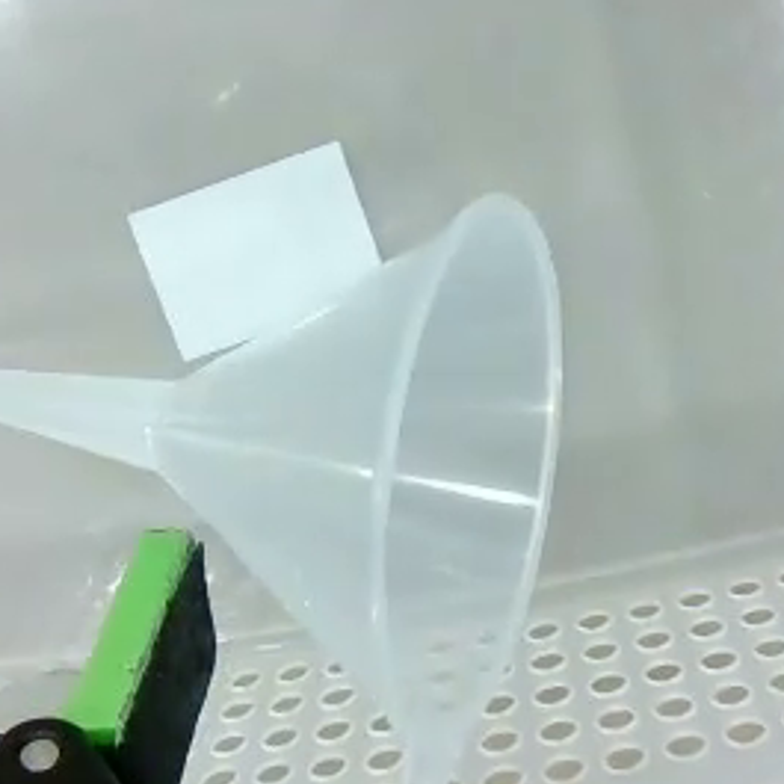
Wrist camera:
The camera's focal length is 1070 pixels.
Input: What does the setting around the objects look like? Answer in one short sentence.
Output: There is a plain greyish surface next to a pale panel full of rows of small holes.
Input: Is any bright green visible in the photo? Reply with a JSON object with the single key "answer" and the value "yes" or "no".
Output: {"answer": "yes"}
Input: Before I go further, how long is the white paper slip at pixel (247, 249)? Use centimeters.
Output: 5.1 cm.
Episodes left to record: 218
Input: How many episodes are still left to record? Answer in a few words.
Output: 218 episodes
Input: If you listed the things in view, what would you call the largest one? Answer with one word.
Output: Funnel
Input: Find the true width of the white paper slip at pixel (247, 249). Use centimeters.
Output: 3.5 cm.
